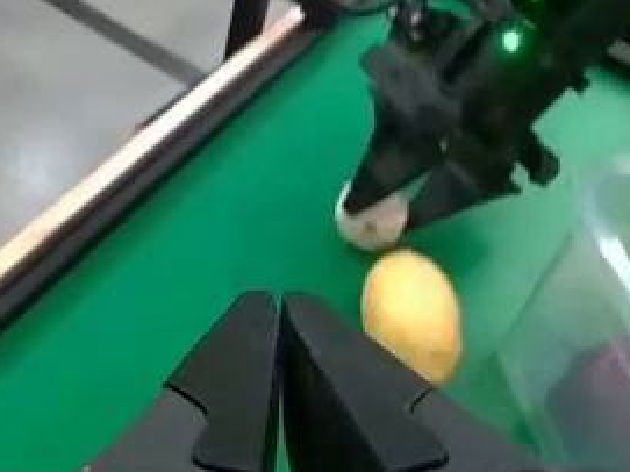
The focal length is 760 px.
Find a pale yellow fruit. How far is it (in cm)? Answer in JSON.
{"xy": [407, 301], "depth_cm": 42.1}
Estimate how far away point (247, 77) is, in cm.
58.7
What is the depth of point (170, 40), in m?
1.947
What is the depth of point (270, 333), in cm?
8.9
